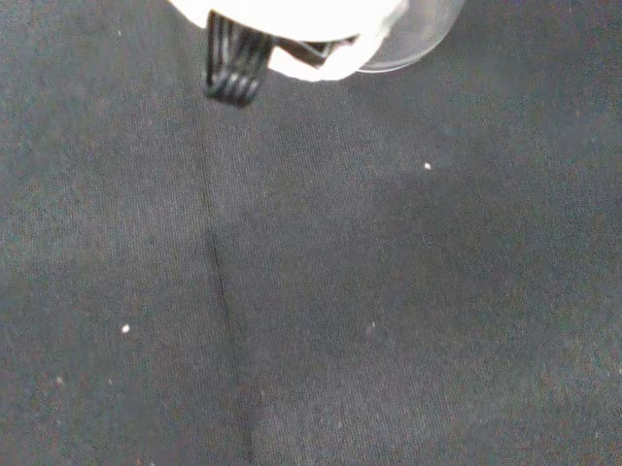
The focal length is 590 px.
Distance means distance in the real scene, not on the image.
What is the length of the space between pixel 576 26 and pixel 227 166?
0.112 meters

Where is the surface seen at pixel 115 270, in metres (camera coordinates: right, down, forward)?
(-0.053, 0.010, 0.158)

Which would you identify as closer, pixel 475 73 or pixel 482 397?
pixel 482 397

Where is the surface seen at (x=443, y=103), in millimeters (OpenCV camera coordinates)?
(37, -38, 172)

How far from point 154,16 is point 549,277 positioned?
137 millimetres

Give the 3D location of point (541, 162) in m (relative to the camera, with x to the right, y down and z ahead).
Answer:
(0.064, -0.020, 0.167)

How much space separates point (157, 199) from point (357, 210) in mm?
55

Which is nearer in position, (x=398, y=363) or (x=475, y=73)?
(x=398, y=363)

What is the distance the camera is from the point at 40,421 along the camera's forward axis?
0.481 ft

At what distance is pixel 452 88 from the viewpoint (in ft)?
0.569

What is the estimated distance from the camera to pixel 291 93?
6.81 inches

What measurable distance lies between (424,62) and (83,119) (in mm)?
100

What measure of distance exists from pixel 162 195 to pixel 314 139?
0.045m

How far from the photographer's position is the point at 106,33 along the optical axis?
17.9cm

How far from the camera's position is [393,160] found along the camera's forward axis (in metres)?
0.167

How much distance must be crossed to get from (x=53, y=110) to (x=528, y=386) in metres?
0.149

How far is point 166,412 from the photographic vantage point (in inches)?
5.79

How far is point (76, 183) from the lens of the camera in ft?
0.542

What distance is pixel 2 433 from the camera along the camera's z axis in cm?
14.6

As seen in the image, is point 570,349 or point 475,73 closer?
point 570,349

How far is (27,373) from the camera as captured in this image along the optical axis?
150 mm
